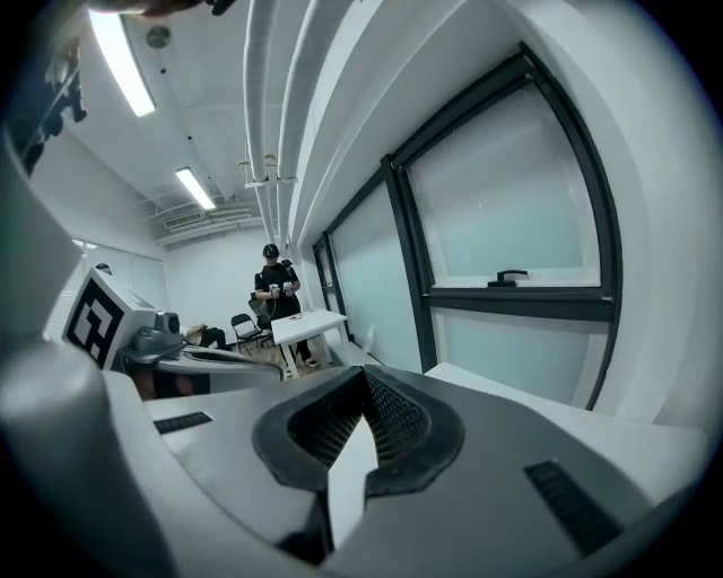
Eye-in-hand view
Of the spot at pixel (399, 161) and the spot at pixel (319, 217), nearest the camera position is the spot at pixel (399, 161).
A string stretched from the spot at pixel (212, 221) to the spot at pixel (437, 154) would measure 422 centimeters.
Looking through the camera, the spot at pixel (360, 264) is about 173 centimeters away.
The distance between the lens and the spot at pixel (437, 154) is 67 centimeters.
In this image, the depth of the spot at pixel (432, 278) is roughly 93 centimeters.
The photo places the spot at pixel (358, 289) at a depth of 191 centimeters.
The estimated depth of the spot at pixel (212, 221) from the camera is 281 centimeters.
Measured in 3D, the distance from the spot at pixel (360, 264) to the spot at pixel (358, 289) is 32 centimeters.
